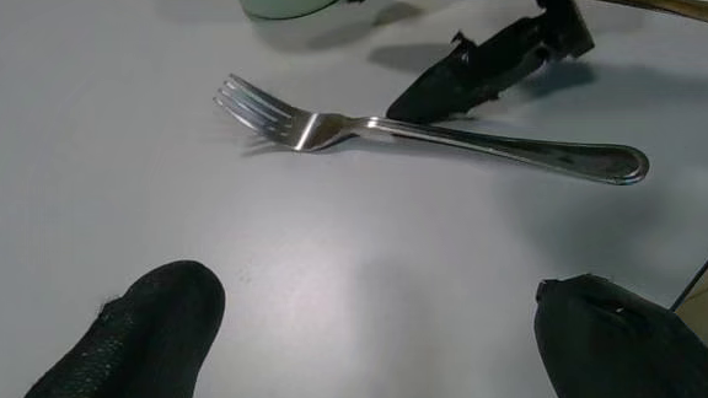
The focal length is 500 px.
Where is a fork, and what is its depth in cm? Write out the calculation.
Location: (429, 134)
Opposite edges: (217, 104), (640, 180)
Apparent size = √((640 − 217)² + (180 − 104)²) = 430 px
Actual size ≈ 20.3 cm
Depth = focal length × actual size ÷ apparent size = 500 × 20.3 ÷ 430 = 23.6 cm
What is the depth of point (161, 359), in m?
0.07
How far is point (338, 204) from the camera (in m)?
0.22
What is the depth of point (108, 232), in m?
0.23
